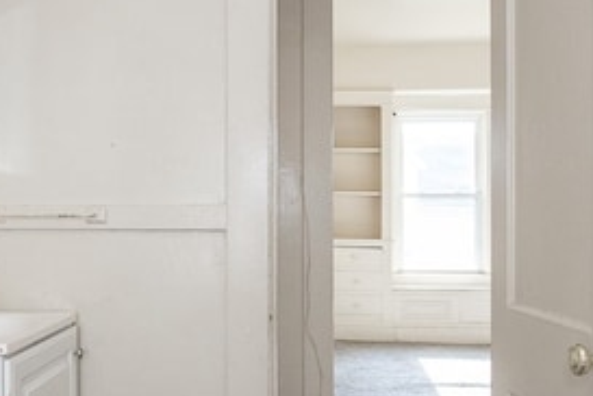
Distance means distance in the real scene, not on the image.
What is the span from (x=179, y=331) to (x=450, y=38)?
4.98 m

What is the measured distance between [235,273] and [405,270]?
15.4 ft

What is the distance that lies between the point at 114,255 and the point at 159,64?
0.58 meters

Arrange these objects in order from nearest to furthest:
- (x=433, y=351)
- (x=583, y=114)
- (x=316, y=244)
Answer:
1. (x=583, y=114)
2. (x=316, y=244)
3. (x=433, y=351)

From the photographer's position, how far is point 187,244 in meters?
1.85

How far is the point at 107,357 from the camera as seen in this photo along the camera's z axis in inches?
71.2

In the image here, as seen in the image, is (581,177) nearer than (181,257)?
Yes

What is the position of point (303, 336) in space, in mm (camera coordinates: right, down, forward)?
(15, 605, 2754)

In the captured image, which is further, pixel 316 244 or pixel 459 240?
pixel 459 240

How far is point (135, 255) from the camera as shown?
6.03ft

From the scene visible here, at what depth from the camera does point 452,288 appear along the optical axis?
246 inches

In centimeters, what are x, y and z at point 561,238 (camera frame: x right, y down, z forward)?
(54, 9, 143)

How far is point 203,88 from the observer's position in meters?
1.87

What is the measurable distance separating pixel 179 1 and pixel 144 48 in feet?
0.56

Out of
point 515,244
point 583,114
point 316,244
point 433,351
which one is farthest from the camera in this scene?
point 433,351

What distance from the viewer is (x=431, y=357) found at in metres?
5.56

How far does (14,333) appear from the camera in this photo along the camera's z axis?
1.42 meters

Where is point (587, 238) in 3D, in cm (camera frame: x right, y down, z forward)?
(55, 8, 132)

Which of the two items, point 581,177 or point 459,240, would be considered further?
point 459,240

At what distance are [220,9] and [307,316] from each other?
1.41 metres

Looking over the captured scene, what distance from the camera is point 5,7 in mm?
1889

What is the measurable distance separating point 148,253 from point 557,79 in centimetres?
112

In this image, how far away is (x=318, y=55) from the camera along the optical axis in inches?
113
